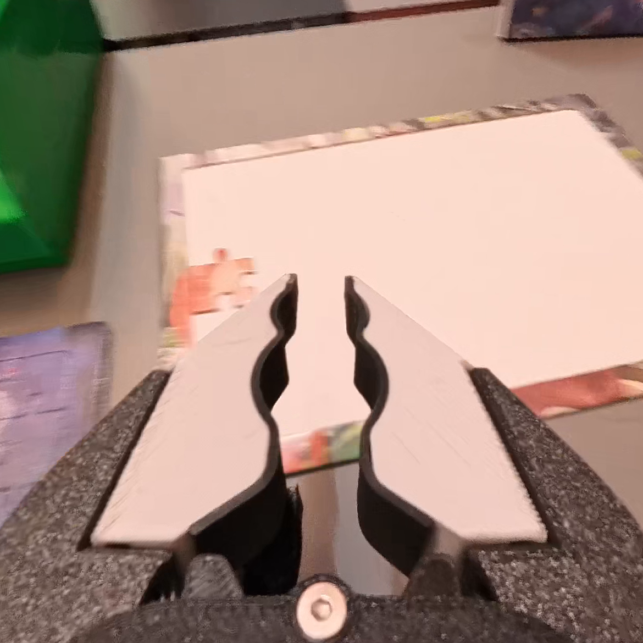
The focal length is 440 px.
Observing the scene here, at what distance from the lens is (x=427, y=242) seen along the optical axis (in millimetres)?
244

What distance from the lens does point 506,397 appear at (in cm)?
8.7

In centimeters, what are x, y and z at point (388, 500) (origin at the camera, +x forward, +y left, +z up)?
(6.9, -1.1, -2.8)

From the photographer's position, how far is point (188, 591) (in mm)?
58

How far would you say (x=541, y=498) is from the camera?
68 millimetres

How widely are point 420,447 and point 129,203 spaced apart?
25.5 cm

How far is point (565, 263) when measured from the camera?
23.2cm

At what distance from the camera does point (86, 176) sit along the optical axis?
28.7cm

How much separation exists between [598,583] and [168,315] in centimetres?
20.6

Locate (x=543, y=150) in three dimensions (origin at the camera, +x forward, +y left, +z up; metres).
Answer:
(0.283, -0.143, 0.109)

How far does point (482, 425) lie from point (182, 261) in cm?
20.2

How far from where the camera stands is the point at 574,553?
0.061m

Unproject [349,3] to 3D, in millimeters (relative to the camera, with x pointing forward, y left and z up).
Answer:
(407, -26, 290)

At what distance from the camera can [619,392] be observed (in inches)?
7.53

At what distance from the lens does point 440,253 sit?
24.0 cm
